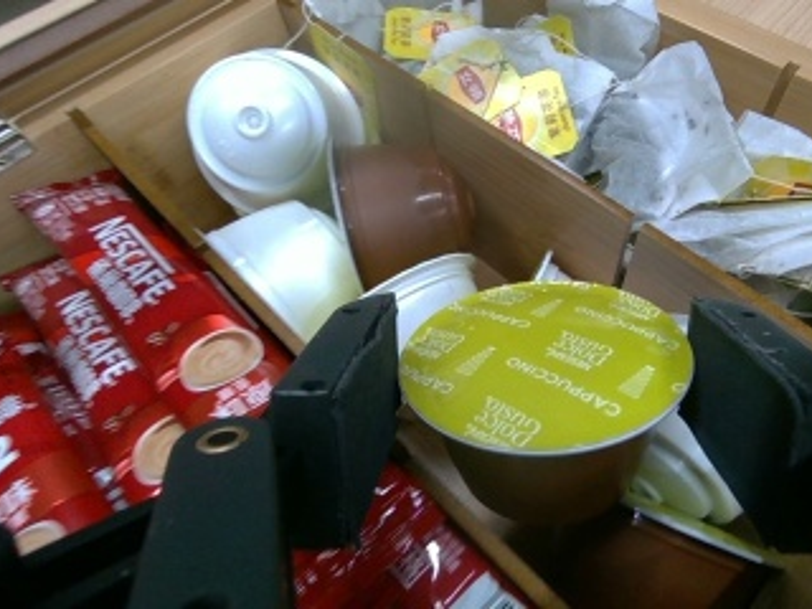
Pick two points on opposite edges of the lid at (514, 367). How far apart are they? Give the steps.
Actual size: about 4.5 cm
Edge pixels: (402, 367), (691, 367)
Apparent size = 691 - 402 = 289 px
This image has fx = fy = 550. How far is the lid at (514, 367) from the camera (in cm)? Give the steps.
Depth = focal length * actual size / apparent size = 550 * 4.5 / 289 = 8.6 cm
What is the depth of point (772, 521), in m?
0.07
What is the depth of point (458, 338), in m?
0.09
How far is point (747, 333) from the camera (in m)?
0.08
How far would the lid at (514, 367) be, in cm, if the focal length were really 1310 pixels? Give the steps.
Depth = focal length * actual size / apparent size = 1310 * 4.5 / 289 = 20.4 cm
